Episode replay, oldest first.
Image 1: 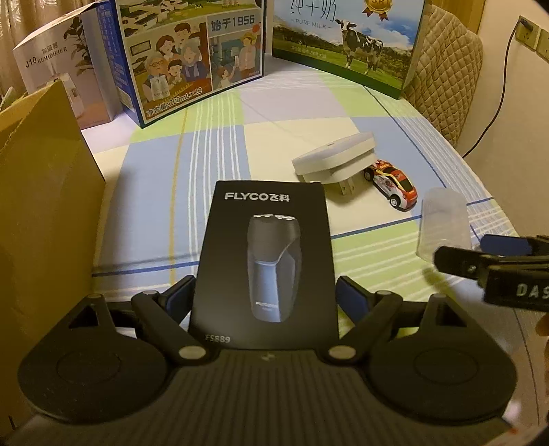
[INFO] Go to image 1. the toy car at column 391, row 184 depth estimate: 23 centimeters
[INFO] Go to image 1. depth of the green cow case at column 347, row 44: 35 centimeters
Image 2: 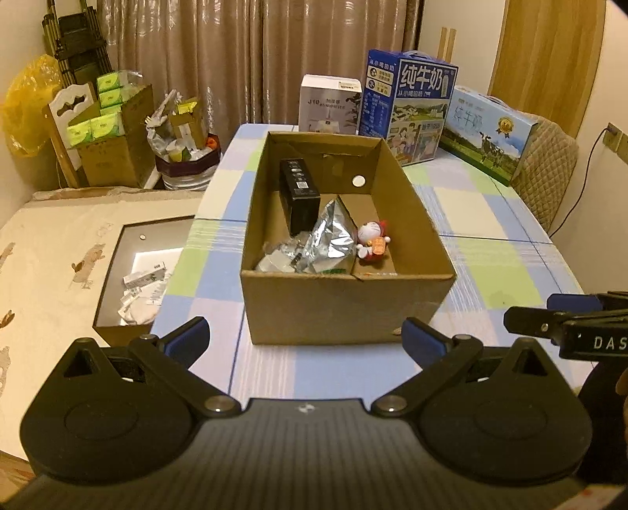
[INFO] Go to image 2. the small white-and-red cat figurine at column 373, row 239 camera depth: 44 centimeters
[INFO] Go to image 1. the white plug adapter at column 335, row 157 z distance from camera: 19 centimeters
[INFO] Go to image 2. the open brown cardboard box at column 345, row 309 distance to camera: 29 centimeters
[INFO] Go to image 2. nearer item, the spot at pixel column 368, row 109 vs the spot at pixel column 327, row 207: The spot at pixel column 327, row 207
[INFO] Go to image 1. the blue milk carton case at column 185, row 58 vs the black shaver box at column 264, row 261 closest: The black shaver box
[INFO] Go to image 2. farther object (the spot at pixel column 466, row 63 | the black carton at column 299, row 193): The spot at pixel column 466, row 63
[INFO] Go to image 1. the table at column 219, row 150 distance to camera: 27 centimeters
